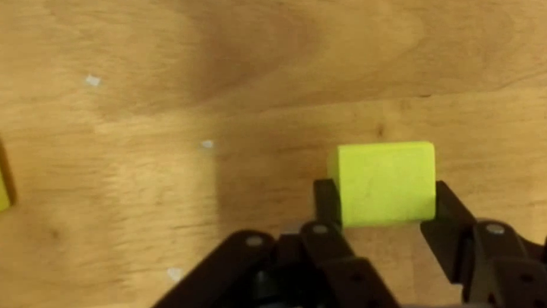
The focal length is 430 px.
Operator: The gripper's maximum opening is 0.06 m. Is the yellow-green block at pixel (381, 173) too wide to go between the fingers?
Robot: no
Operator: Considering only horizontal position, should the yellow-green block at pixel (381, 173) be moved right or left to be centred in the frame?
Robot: left
